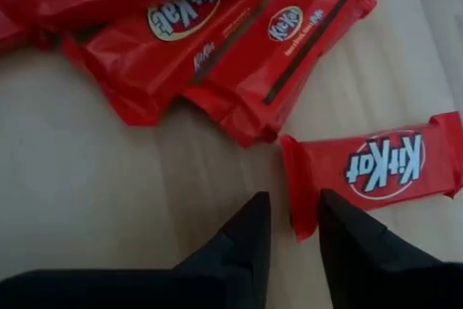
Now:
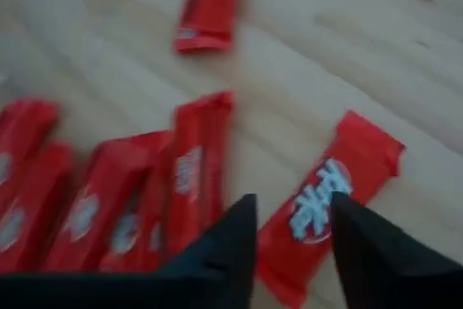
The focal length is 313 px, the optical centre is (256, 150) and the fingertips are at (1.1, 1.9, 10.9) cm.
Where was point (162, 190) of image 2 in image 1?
[245, 18]
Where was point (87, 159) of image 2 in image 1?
out of view
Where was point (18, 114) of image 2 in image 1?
out of view
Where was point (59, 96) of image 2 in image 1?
out of view
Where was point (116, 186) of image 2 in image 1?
out of view
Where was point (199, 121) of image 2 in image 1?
out of view
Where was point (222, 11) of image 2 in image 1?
out of view
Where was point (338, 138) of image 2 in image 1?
[432, 124]
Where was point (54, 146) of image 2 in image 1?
out of view
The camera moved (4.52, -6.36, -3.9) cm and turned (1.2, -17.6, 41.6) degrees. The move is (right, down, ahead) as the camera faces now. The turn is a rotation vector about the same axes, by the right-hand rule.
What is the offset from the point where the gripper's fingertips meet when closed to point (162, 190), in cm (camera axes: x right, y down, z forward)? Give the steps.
In image 1: (245, 18)
Lens distortion: small
With the camera's turn undone = (245, 18) rotated by (-1.2, 17.6, -41.6) degrees = (251, 33)
Parallax in y = 33 - 190 = -157 px
Pixels from centre = 33 - 150 = -117 px
Depth = (focal length * move down - pixels from centre * move ahead) / parallax = (313 * (-6.36) - (-117) * (-3.9)) / (-157) = (-1990.68 - 456.3) / (-157) = -2446.98 / (-157) = 15.6 cm
Right of the camera = (x - centre x) * depth / focal length = (162 - 256) * 15.6 / 313 = -4.7 cm
Down from the camera = (y - centre y) * depth / focal length = (190 - 150) * 15.6 / 313 = 2.0 cm
From the fingertips = (right, down, depth) - fingertips = (-4.7, 2.0, 15.6) - (1.1, 1.9, 10.9) = (-5.8, 0.1, 4.7) cm
Between the fingers? no
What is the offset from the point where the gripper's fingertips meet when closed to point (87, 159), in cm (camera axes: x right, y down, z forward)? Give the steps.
In image 1: out of view, so can't triangulate
Estimated depth ~ 17.9 cm
Right of the camera = (x - centre x) * depth / focal length = (87 - 256) * 17.9 / 313 = -9.7 cm
Down from the camera = (y - centre y) * depth / focal length = (159 - 150) * 17.9 / 313 = 0.5 cm
From the fingertips = (right, down, depth) - fingertips = (-9.7, 0.5, 17.9) - (1.1, 1.9, 10.9) = (-10.8, -1.4, 7.0) cm
Between the fingers? no
